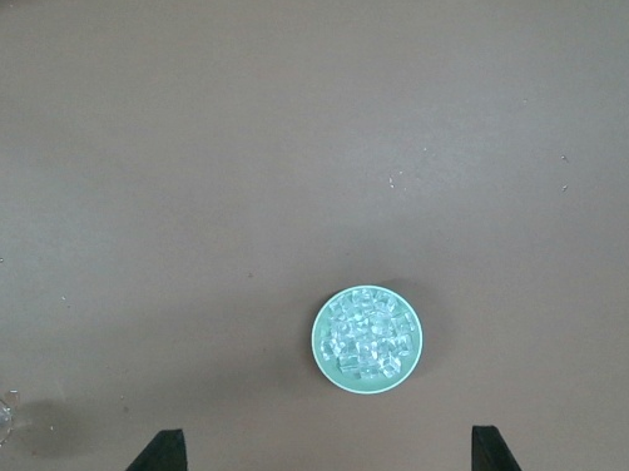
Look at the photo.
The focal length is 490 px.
Q: How much lateral travel brings the tool tip in line with the pale green bowl at pixel 369,340?
A: Right by 2.5 cm
Q: Find the depth of the pale green bowl at pixel 369,340.
A: About 60.6 cm
